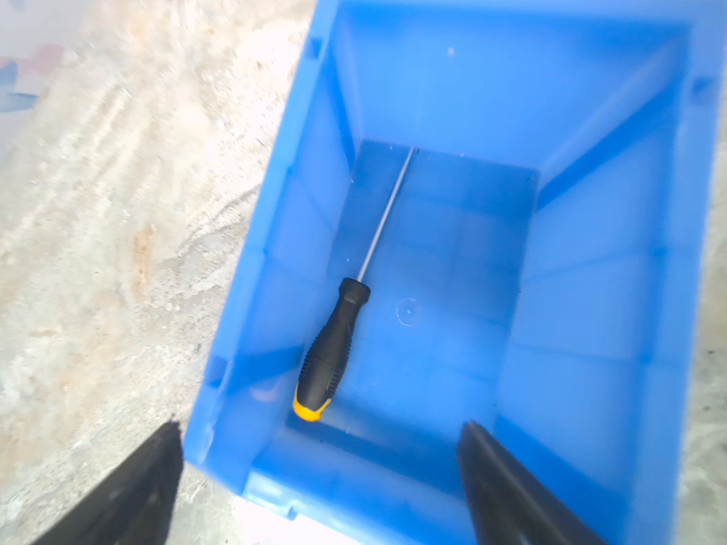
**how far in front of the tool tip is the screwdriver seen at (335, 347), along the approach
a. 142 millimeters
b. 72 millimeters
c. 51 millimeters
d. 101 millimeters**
d

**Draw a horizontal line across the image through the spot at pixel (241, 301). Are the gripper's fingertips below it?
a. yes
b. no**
a

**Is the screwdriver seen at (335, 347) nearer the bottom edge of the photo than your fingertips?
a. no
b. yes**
a

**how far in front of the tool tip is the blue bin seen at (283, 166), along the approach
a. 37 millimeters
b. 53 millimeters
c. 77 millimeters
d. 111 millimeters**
c

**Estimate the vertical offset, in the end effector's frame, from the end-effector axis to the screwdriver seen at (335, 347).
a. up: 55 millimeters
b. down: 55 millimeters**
b

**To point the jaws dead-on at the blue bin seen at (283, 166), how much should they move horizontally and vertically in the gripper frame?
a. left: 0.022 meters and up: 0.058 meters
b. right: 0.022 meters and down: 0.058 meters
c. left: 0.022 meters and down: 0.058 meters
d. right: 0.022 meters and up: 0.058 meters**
a

